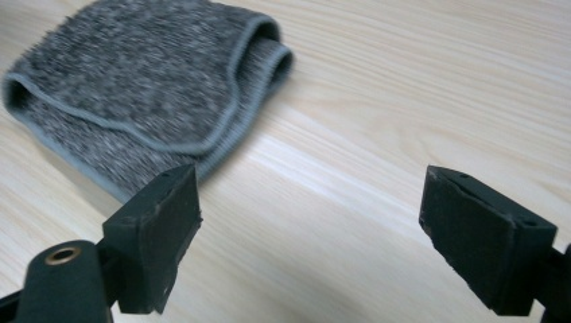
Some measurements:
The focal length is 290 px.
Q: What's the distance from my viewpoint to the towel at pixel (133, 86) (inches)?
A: roughly 7.0 inches
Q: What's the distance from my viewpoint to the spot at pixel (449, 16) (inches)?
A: roughly 10.2 inches
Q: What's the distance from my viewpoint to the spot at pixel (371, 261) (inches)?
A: roughly 5.5 inches
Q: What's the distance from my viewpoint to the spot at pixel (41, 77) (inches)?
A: roughly 6.9 inches
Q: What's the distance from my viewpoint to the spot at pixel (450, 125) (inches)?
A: roughly 7.4 inches
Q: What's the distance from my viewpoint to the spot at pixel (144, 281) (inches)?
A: roughly 2.5 inches
